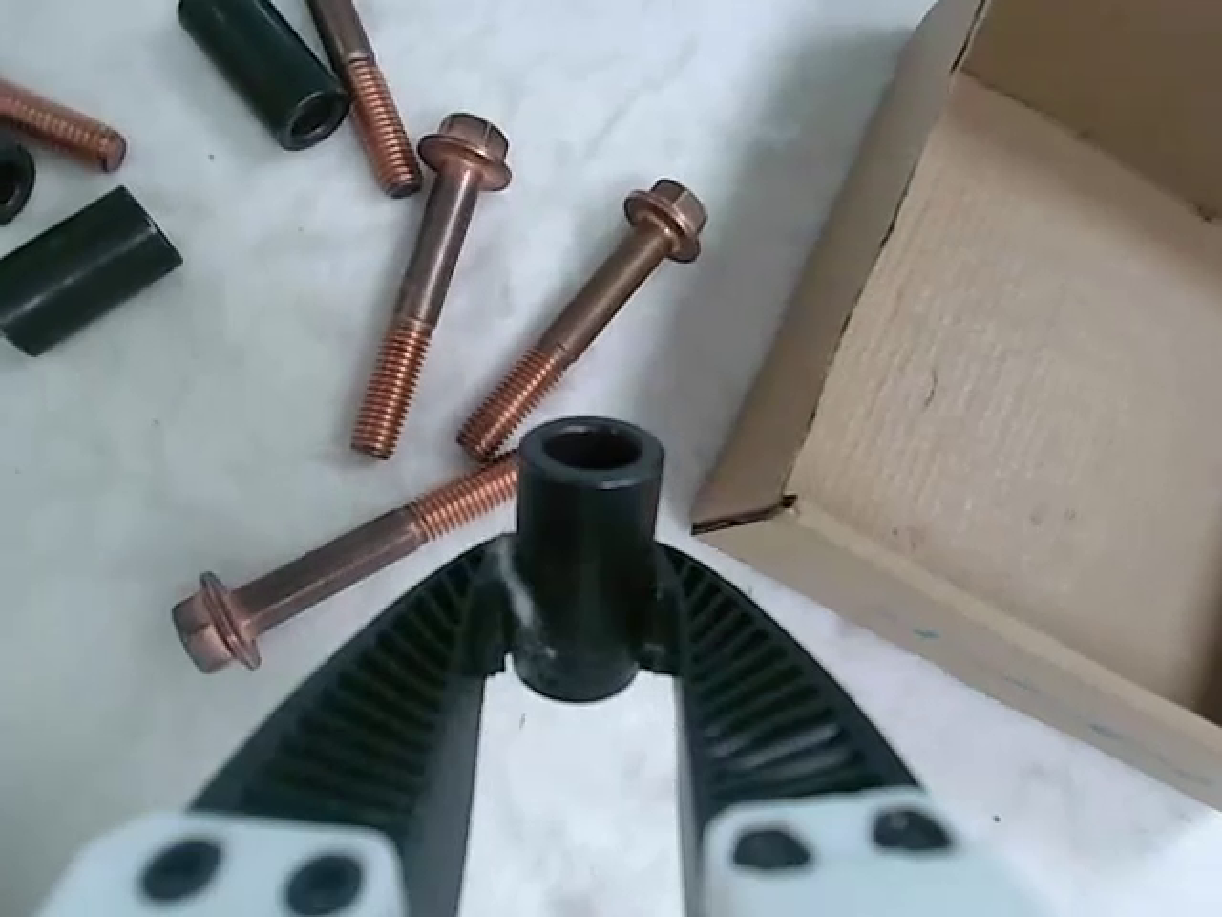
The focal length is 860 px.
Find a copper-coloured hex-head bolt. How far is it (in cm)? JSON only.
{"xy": [669, 218], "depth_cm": 21.0}
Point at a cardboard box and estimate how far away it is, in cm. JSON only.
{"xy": [974, 457], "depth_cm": 23.5}
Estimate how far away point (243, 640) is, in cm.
17.4
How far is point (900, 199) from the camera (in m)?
0.195
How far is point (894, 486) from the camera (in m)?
0.230
